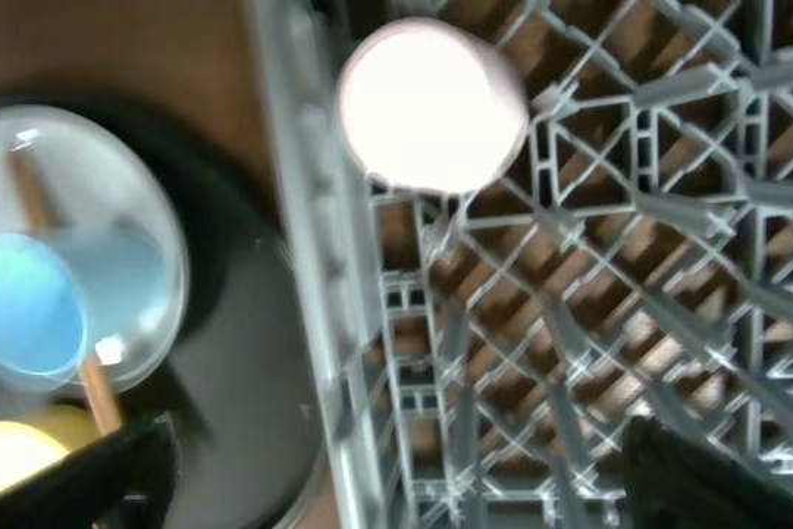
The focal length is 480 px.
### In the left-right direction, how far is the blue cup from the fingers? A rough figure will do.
Roughly 17 cm to the left.

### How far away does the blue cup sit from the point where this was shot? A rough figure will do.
It's about 24 cm away.

